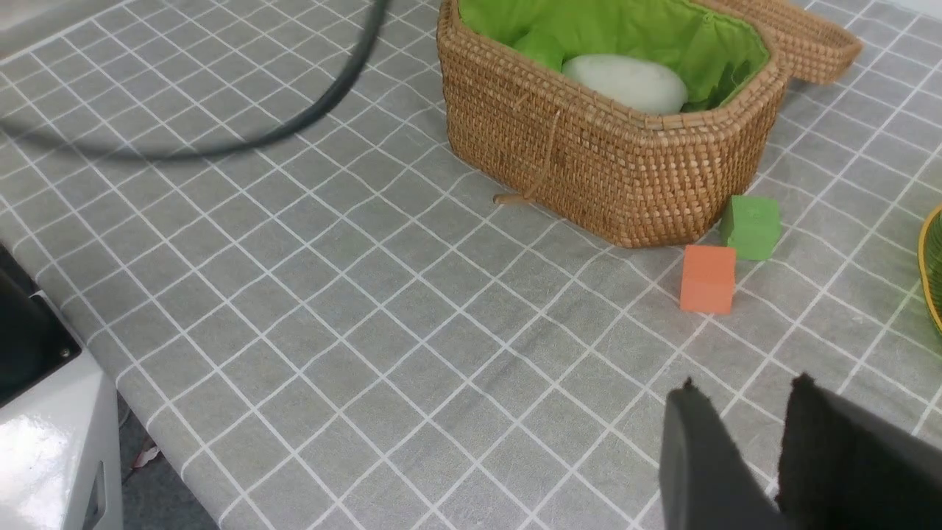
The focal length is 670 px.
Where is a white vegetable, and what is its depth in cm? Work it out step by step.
Position in the image: (625, 80)
Opposite edges: (568, 60), (686, 100)
Size in pixels = sqrt((686 - 568)^2 + (100 - 60)^2) = 125 px
Physical size: about 10.6 cm
Distance = focal length * physical size / size in pixels = 670 * 10.6 / 125 = 56.8 cm
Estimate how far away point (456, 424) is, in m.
0.46
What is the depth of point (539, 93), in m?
0.49
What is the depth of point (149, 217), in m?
0.60
